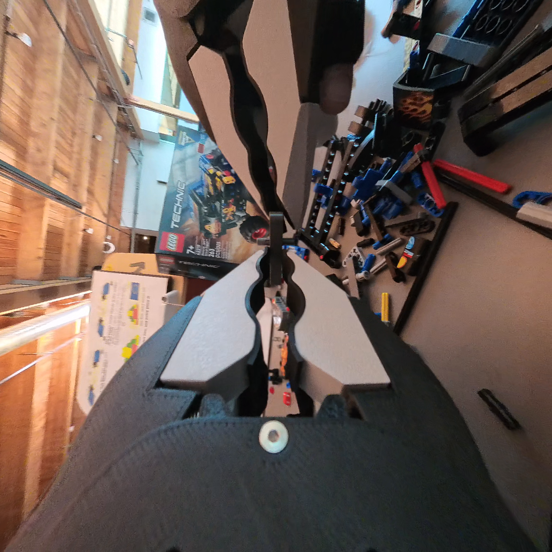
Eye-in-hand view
Check which of point <10, 329> and the table seen at <466, 298> is farther from the camera.
A) the table seen at <466, 298>
B) point <10, 329>
B
depth of point <33, 57>
A) 348.6 cm
B) 182.4 cm
A
Measure how far the black beam seen at <275, 247> and the table seen at <466, 298> are from each other.
A) 27.8 cm
B) 17.1 cm
C) 6.5 cm
D) 10.5 cm
D
The black beam seen at <275, 247> — depth?
A) 30.6 cm
B) 14.0 cm
B
